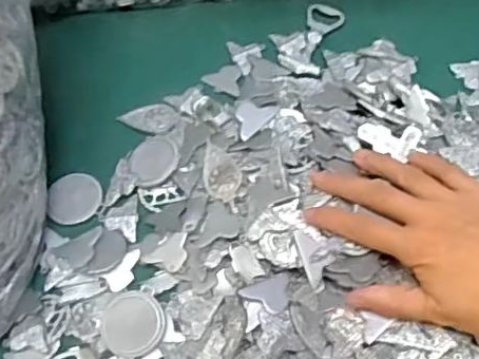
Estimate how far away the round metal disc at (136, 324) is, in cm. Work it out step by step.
Edge pixels: (133, 290), (133, 358)
Real size: about 4.3 cm
Size in pixels = 358 - 290 = 68 px
Focal length: about 620 px
Distance = focal length * real size / size in pixels = 620 * 4.3 / 68 = 39.2 cm
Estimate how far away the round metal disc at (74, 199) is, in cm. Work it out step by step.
Edge pixels: (47, 199), (102, 199)
Real size: about 3.9 cm
Size in pixels = 102 - 47 = 55 px
Distance = focal length * real size / size in pixels = 620 * 3.9 / 55 = 44.0 cm
